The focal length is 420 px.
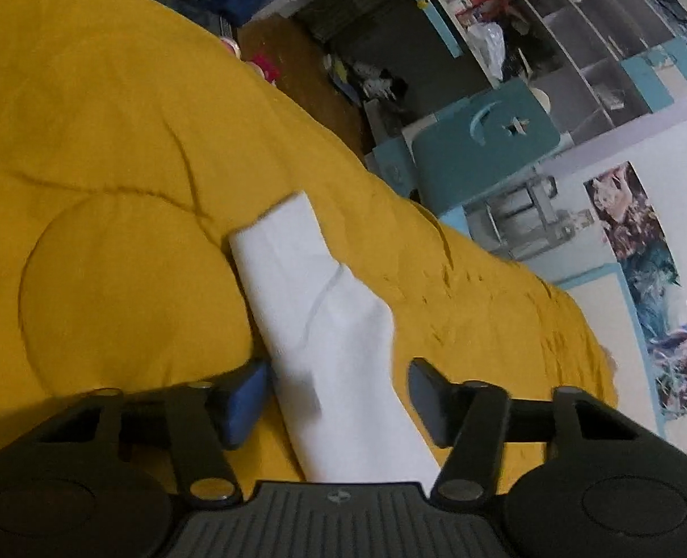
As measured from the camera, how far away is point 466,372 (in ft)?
1.497

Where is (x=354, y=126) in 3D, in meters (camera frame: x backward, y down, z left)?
(-2.282, -0.852, -0.063)

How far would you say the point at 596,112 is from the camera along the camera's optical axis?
1675mm

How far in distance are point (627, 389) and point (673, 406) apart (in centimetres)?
28.3

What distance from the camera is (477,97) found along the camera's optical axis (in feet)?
3.859

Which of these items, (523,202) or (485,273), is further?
(523,202)

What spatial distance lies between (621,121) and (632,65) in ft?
1.044

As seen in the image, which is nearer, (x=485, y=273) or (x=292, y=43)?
(x=485, y=273)

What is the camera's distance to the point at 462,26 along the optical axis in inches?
64.63

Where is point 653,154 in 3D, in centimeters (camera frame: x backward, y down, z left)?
(-169.3, -62.8, -159.8)

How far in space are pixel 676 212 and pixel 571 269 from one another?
2.151 ft

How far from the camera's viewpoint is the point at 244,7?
1.525 m

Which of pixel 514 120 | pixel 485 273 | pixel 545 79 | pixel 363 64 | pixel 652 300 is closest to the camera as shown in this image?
pixel 485 273

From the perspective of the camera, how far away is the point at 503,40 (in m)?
1.854

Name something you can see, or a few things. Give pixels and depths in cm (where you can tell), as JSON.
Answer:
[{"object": "blue chair", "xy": [488, 142], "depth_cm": 107.3}, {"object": "desk", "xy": [380, 5], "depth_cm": 210.1}, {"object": "yellow blanket", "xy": [80, 142]}]

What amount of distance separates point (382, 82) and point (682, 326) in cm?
207.6

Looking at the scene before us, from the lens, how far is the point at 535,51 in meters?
2.043

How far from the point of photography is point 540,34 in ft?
6.538
